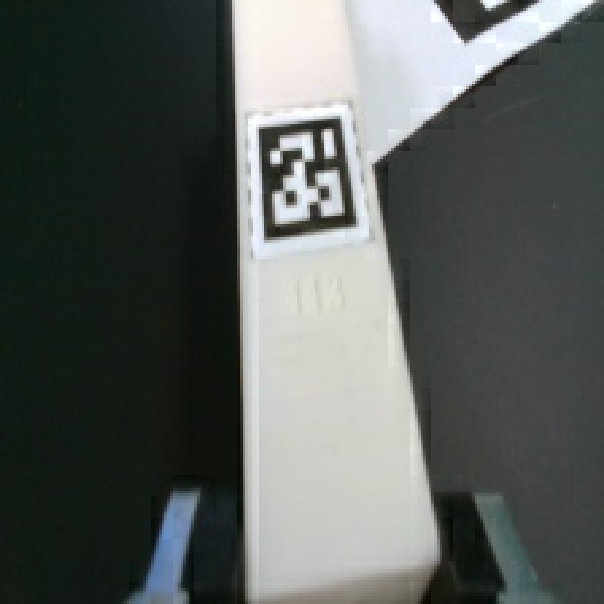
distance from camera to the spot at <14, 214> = 12.9 centimeters
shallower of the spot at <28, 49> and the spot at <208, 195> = The spot at <208, 195>
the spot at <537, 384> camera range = 11.7 centimeters
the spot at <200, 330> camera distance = 11.8 centimeters
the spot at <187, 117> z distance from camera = 14.7 centimeters
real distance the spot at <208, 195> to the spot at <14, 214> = 5.8 centimeters
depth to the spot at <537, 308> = 12.6 centimeters
